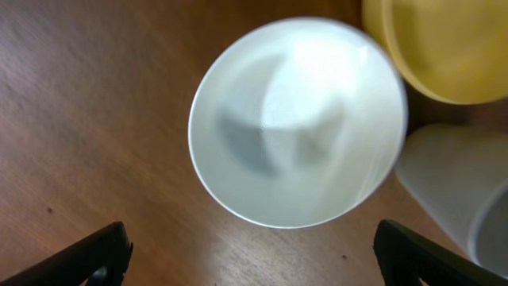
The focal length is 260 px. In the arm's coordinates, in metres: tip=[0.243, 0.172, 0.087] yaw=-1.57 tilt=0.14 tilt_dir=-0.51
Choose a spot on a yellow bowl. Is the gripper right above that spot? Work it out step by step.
Yellow bowl: at (441, 36)
Going straight down, the gripper lands at: (244, 145)
Error right in the image ~ 0.134 m
Error up in the image ~ 0.076 m
Image right, in the arm's axes = (cos(yaw), sin(yaw)) = (cos(-1.57), sin(-1.57)) = (0.001, -1.000)
Image up, in the arm's axes = (-sin(yaw), cos(yaw)) = (1.000, 0.001)
Move = error right * image right + error up * image up = 0.134 * (0.001, -1.000) + 0.076 * (1.000, 0.001) = (0.076, -0.134) m
Goal = tip + move = (0.243, 0.172) + (0.076, -0.134) = (0.319, 0.038) m
Distance to move = sqrt(0.076**2 + (-0.134)**2) = 0.154 m
Lined up (within 0.02 m)? 0.154 >= 0.02, so no
